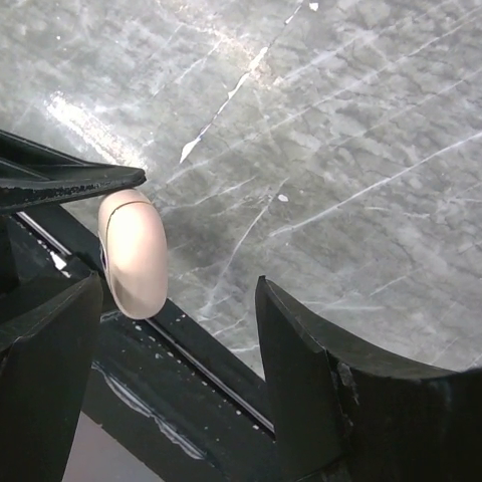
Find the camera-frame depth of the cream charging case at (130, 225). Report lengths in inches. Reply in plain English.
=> Roughly 5.8 inches from the viewpoint.
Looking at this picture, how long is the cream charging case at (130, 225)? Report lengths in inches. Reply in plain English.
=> Roughly 2.1 inches.
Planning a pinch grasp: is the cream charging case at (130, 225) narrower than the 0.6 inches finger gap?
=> no
